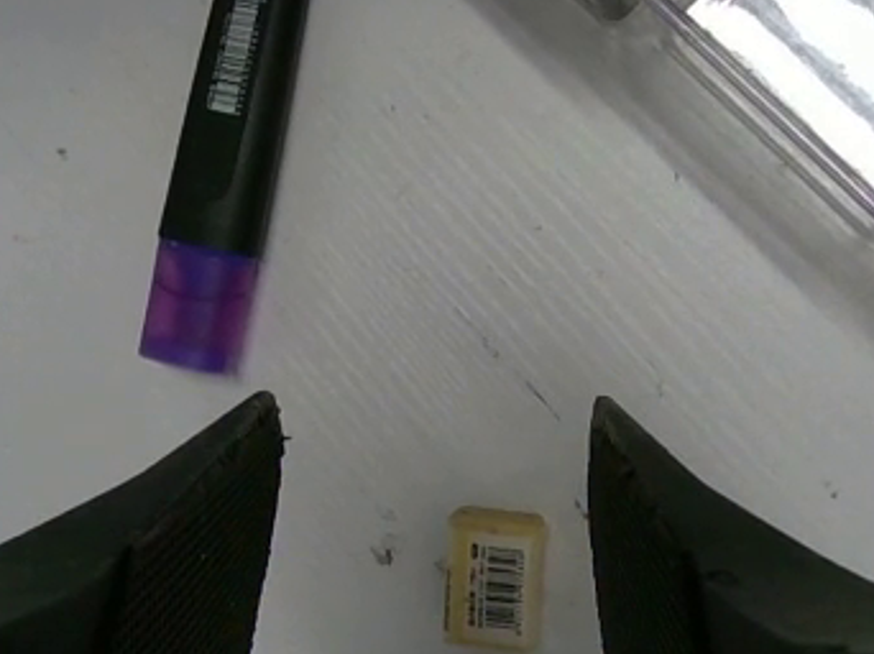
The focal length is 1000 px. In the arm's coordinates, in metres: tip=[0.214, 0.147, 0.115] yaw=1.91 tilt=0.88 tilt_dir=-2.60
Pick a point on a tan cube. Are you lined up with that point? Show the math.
Tan cube: at (494, 576)
Spot straight below the gripper: (548, 362)
Gap right in the image ≈ -0.011 m
Gap up in the image ≈ -0.051 m
Image right, in the arm's axes = (cos(yaw), sin(yaw)) = (cos(1.91), sin(1.91)) = (-0.333, 0.943)
Image up, in the arm's axes = (-sin(yaw), cos(yaw)) = (-0.943, -0.333)
Move = gap right · image right + gap up · image up = -0.011 · (-0.333, 0.943) + (-0.051) · (-0.943, -0.333) = (0.052, 0.007) m
New position = tip + move = (0.214, 0.147) + (0.052, 0.007) = (0.266, 0.154) m
Distance to move = √(0.052² + 0.007²) = 0.052 m
Lined up (within 0.02 m)? 0.052 ≥ 0.02, so no
